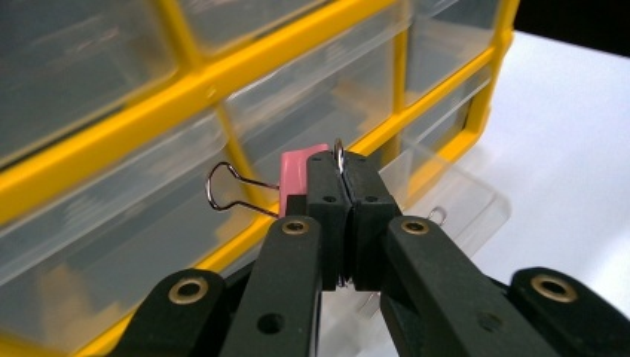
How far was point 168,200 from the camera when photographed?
0.478ft

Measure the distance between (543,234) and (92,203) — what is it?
334 mm

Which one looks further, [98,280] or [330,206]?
[98,280]

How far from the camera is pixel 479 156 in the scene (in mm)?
355

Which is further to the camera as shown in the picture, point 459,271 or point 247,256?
point 247,256

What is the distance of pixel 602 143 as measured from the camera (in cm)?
34.3

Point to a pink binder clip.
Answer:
(297, 173)

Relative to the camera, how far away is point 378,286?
0.290ft

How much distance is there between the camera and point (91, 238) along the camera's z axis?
13.2 cm

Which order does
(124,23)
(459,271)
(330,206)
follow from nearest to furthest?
(459,271) → (330,206) → (124,23)

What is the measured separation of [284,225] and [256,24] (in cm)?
9.2

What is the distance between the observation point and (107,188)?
0.115 m

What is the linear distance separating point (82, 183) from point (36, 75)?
0.119 feet

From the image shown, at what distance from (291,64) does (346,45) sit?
3.2 centimetres

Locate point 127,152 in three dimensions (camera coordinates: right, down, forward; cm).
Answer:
(-6.7, -0.9, 11.5)

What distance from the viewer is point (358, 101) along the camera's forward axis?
0.663 feet

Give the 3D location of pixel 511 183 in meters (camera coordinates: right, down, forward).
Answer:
(0.200, 0.005, 0.326)

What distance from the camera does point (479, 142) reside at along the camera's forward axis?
1.212ft
